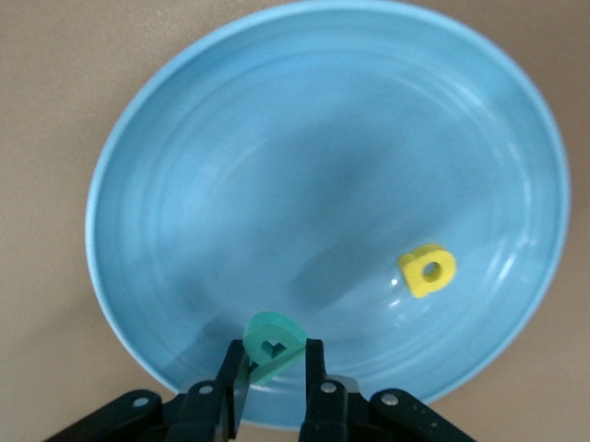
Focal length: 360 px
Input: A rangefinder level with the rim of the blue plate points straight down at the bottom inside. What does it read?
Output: around 22 mm
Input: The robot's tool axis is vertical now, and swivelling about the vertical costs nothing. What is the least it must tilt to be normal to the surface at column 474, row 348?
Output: around 41 degrees
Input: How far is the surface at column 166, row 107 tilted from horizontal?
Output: around 52 degrees
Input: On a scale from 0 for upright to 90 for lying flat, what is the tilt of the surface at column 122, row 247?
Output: around 47 degrees
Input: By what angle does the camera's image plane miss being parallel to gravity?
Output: around 66 degrees
